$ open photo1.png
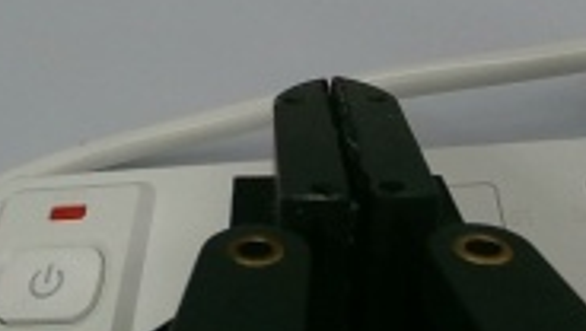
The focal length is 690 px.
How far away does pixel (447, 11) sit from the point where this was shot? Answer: 177 mm
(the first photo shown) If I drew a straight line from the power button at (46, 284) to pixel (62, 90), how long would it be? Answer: 80 mm
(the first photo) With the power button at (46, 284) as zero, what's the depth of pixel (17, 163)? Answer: 53 mm
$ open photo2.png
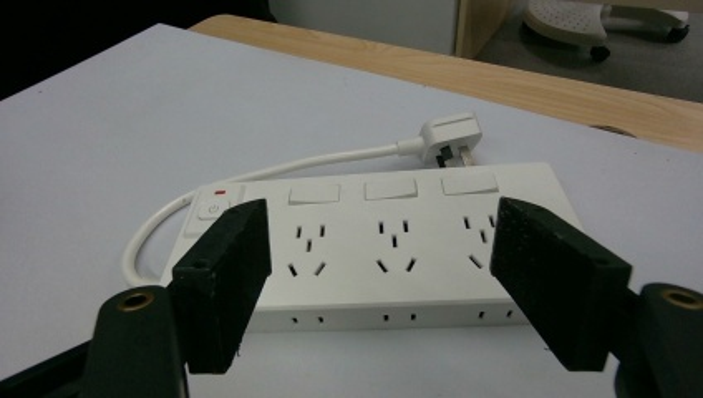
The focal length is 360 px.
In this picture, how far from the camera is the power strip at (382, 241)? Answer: 183 mm
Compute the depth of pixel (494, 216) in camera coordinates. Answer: 185 mm
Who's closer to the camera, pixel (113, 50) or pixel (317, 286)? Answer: Pixel (317, 286)
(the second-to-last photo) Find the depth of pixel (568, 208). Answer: 110 mm
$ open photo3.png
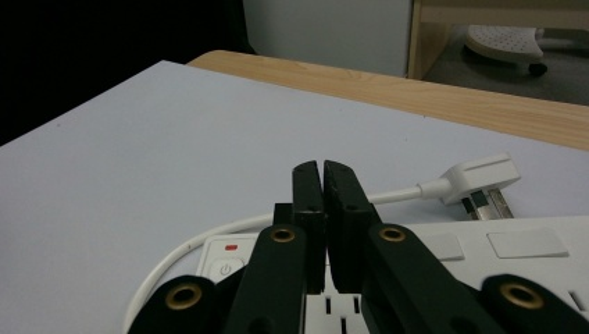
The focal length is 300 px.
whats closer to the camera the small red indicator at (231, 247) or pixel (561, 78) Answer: The small red indicator at (231, 247)
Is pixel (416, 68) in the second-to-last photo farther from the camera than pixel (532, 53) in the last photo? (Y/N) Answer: N
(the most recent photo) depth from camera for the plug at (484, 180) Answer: 166 mm
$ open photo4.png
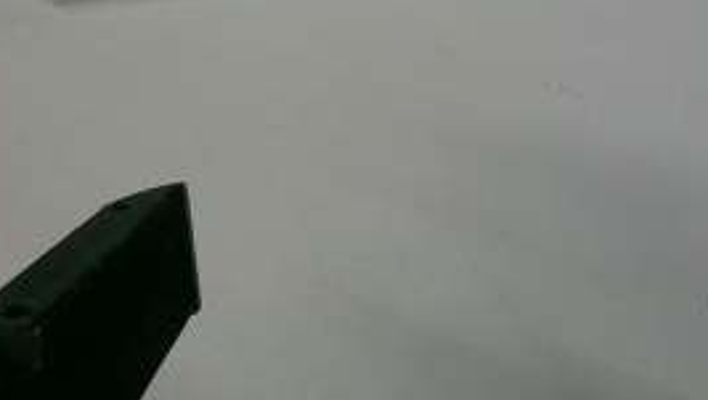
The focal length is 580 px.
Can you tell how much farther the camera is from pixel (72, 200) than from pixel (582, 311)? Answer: 52 mm
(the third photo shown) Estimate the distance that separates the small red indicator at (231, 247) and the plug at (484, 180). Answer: 144 mm
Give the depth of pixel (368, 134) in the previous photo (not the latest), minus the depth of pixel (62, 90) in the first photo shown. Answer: 79 mm
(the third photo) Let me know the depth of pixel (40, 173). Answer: 298 mm
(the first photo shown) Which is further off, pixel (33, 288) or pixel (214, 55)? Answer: Pixel (214, 55)
